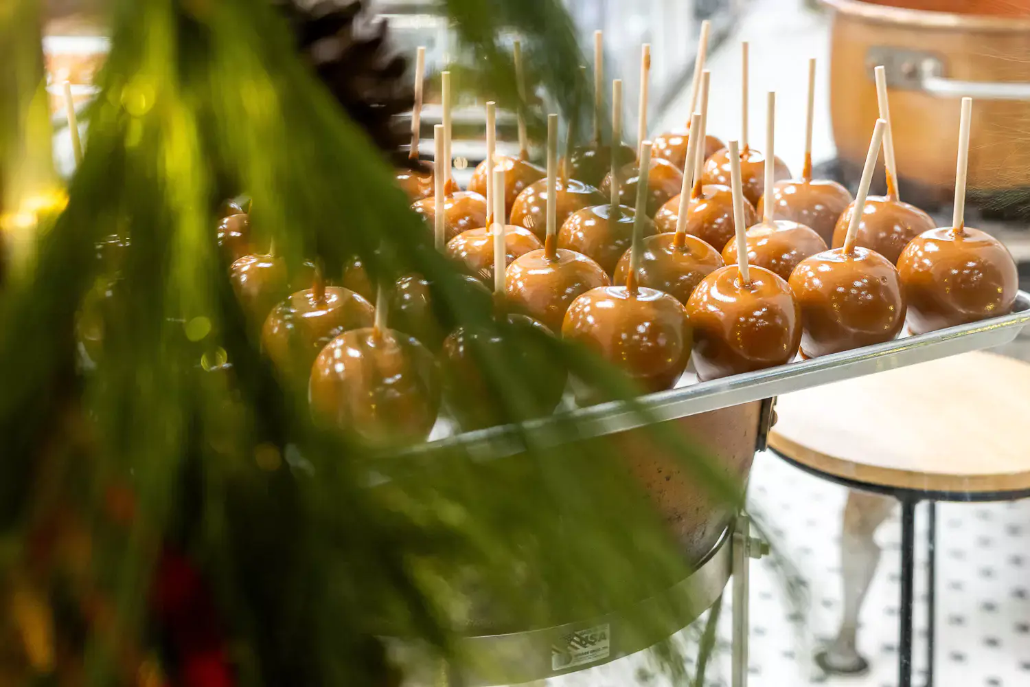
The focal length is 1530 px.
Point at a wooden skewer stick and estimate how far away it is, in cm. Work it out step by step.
Location: (638, 216)
Opposite edges: (632, 293), (647, 140)
Span in pixels = √((647 − 632)² + (293 − 140)²) = 154 px
True span ≈ 9.5 cm
Distance = focal length × true span ÷ span in pixels = 1530 × 9.5 ÷ 154 = 94.4 cm
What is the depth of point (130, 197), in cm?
91.6
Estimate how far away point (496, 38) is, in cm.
93.5
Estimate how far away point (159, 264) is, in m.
0.91
